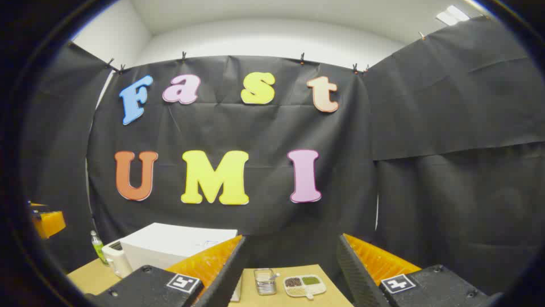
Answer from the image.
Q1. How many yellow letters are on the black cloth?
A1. Two

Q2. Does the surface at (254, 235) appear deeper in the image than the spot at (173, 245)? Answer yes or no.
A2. Yes.

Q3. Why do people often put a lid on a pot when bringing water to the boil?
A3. A lid keeps heat and steam in, so the water boils sooner.

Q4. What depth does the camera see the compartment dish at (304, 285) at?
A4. 552mm from the camera.

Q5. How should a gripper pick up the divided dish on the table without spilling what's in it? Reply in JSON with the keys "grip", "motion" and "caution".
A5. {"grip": "hold it gently by opposite outer edges", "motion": "lift slowly and keep it level", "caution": "don't tilt it or squeeze hard, as the contents could spill"}

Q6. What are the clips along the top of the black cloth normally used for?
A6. Holding fabric in place

